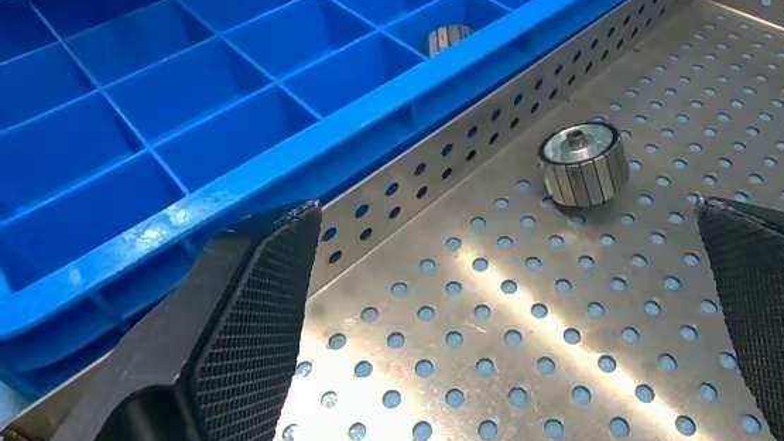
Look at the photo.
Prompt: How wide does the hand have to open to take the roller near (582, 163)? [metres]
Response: 0.036m

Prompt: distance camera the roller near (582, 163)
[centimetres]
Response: 23.4cm

